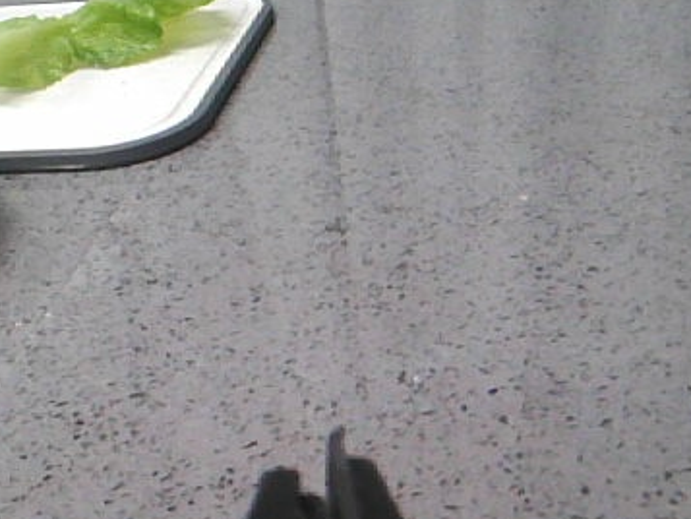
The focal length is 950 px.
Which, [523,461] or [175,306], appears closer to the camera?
[523,461]

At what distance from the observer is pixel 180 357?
0.265 m

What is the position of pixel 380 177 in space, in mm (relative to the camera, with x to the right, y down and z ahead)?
(13, -31, 357)

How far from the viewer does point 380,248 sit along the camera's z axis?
31.0 centimetres

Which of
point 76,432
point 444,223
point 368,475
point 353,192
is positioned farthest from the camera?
point 353,192

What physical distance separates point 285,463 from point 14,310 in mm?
118

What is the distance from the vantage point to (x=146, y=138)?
15.39 inches

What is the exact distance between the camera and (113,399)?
25.0cm

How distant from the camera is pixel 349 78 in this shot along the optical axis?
0.458 meters

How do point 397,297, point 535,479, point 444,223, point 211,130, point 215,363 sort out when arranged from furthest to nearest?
point 211,130 → point 444,223 → point 397,297 → point 215,363 → point 535,479

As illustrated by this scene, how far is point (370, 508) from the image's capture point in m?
0.100

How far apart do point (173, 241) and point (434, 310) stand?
10.1cm

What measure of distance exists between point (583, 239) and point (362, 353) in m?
0.089

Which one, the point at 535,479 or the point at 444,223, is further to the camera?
the point at 444,223

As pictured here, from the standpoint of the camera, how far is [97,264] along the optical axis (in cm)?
31.7

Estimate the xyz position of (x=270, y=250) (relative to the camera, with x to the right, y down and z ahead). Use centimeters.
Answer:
(-2.5, -0.3, 31.5)

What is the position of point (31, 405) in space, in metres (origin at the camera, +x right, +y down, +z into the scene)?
(-0.084, 0.039, 0.251)

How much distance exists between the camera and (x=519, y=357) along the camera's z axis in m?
0.254

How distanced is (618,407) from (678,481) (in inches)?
1.05

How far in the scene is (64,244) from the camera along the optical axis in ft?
1.081

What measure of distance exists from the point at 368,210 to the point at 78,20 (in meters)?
0.239

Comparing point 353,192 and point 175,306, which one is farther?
point 353,192

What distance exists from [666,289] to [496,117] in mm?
143
